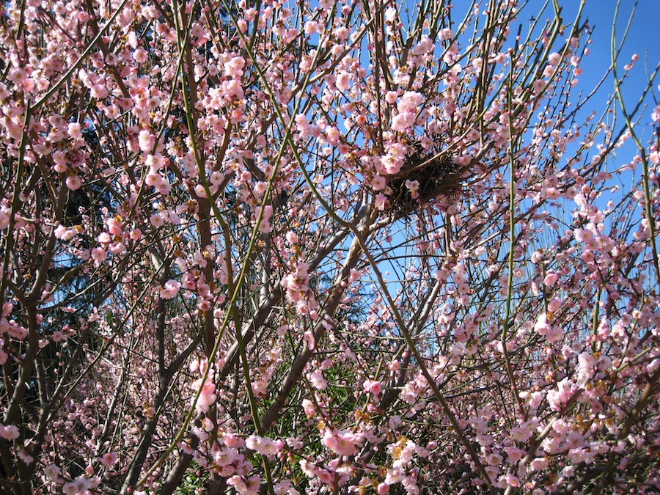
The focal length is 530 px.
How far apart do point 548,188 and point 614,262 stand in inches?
19.2

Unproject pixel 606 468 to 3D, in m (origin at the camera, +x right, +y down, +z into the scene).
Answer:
(1.13, 0.90, 2.15)

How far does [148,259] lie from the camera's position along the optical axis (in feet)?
14.0

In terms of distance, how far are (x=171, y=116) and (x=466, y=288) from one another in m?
1.80

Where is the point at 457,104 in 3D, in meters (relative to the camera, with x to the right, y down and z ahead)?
(0.72, -0.80, 2.95)

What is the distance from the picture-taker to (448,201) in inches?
99.8

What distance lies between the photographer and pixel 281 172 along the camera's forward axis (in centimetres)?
293

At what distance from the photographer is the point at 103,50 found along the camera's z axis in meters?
2.43

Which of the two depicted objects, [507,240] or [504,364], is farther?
[507,240]

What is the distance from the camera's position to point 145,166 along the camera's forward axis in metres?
2.71

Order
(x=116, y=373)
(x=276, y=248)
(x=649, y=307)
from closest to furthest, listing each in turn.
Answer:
(x=649, y=307), (x=276, y=248), (x=116, y=373)

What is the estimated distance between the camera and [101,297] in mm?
2762

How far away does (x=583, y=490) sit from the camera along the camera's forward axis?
2.62 metres

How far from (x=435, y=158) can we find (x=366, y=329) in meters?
2.92

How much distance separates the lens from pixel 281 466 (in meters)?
2.90

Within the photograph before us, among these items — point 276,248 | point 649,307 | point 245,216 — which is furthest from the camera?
point 245,216

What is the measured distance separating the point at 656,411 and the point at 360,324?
333cm

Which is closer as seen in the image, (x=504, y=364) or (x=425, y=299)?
(x=504, y=364)

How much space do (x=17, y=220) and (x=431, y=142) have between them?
188 centimetres

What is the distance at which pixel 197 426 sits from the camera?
2729 millimetres

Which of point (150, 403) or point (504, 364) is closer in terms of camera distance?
point (504, 364)

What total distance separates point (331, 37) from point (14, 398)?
2453mm

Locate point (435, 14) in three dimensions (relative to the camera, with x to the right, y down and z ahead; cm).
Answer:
(55, -121, 274)
